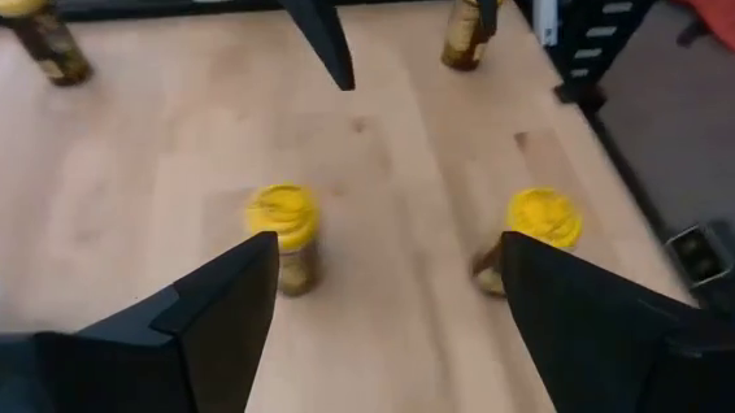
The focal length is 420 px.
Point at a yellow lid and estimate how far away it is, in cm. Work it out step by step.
Pixel: (543, 216)
Opposite edges: (510, 201), (580, 228)
Span in pixels = √((580 - 510)² + (228 - 201)²) = 75 px
True span ≈ 4.7 cm
Depth = focal length × true span / span in pixels = 420 × 4.7 / 75 = 26.3 cm
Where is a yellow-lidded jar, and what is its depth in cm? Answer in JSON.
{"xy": [283, 211], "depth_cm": 27.5}
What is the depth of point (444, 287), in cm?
36.3
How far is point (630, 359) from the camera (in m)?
0.063
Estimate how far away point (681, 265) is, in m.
0.366
